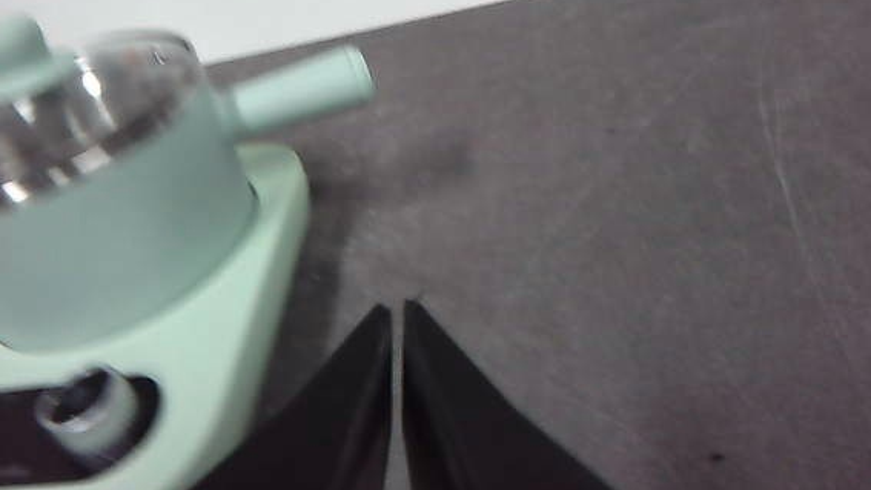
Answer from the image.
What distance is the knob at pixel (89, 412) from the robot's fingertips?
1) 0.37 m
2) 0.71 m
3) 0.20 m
3) 0.20 m
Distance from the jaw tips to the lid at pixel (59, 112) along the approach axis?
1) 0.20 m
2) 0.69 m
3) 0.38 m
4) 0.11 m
1) 0.20 m
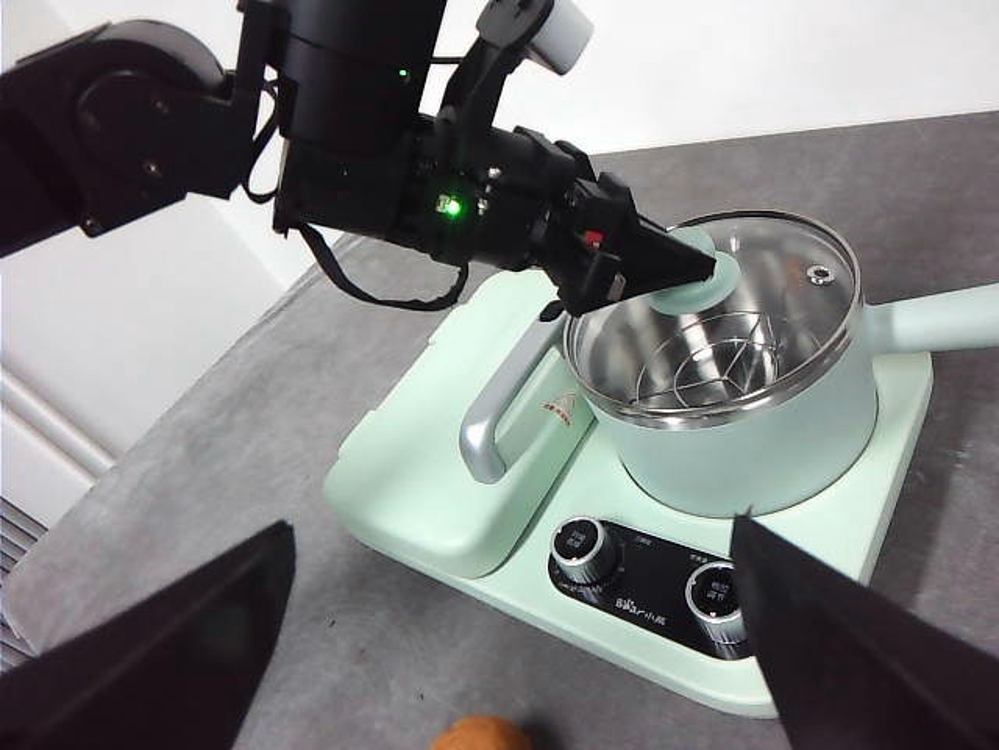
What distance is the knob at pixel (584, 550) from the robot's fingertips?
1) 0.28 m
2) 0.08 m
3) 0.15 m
1) 0.28 m
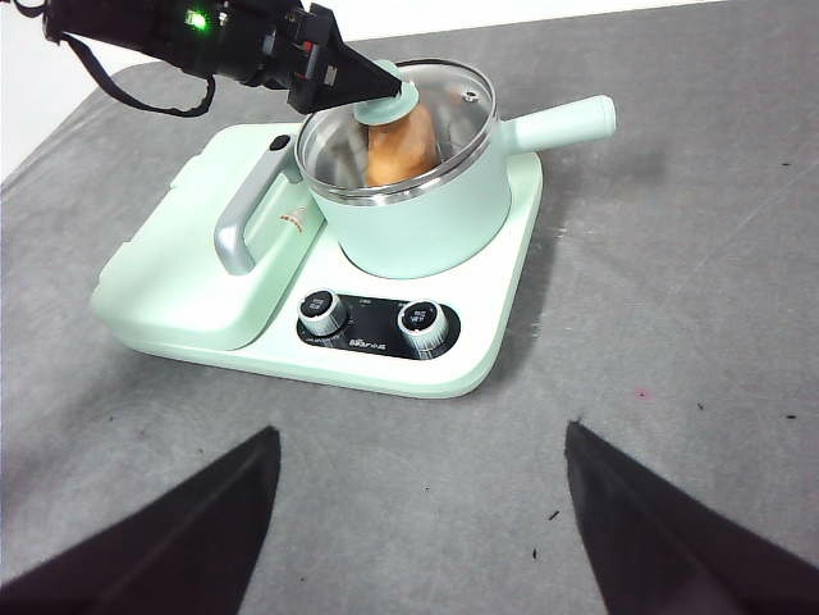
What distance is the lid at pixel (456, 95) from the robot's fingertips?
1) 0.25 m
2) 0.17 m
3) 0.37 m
3) 0.37 m
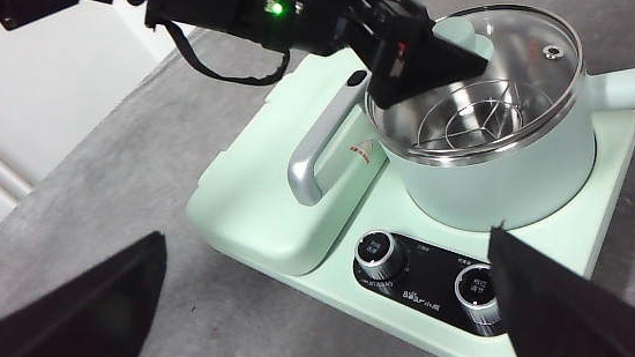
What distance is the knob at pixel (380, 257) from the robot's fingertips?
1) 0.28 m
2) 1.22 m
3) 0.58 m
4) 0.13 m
1) 0.28 m
